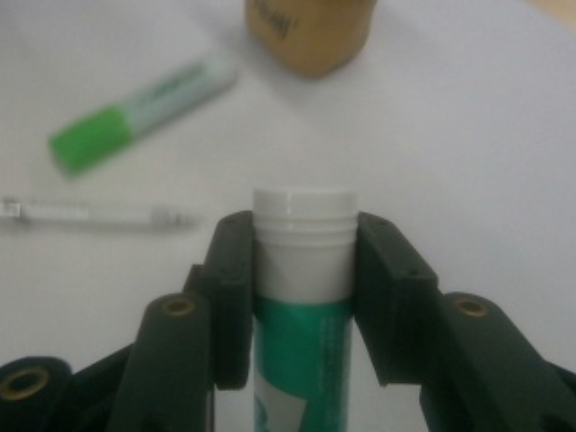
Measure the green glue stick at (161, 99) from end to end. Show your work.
Actual size ≈ 11.8 cm
Edges: (55, 159), (229, 61)
Size in the image = √((229 − 55)² + (159 − 61)²) = 200 px
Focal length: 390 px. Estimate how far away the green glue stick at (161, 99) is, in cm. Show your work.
Distance = focal length × actual size ÷ size in the image = 390 × 11.8 ÷ 200 = 23.0 cm
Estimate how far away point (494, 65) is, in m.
0.285
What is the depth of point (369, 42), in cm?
28.6
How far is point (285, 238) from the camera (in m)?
0.075
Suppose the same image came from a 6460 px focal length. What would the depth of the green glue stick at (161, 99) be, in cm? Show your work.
Distance = focal length × actual size ÷ size in the image = 6460 × 11.8 ÷ 200 = 381.1 cm
